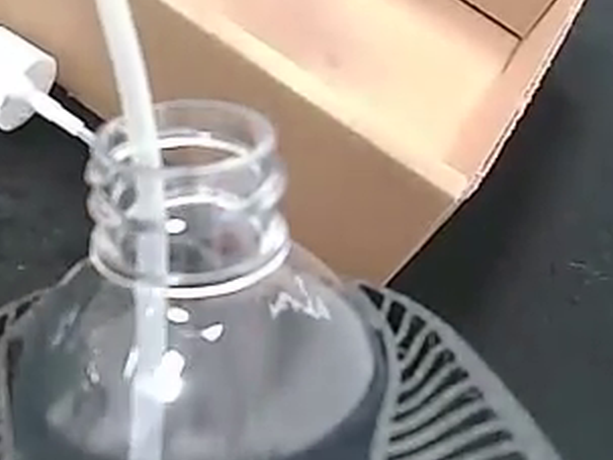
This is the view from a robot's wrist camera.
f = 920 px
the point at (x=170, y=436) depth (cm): 10.1
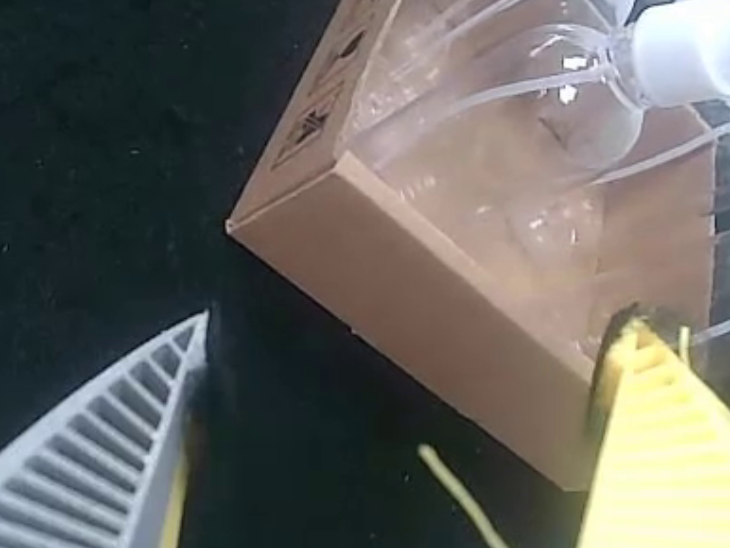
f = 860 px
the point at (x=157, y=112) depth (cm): 24.2
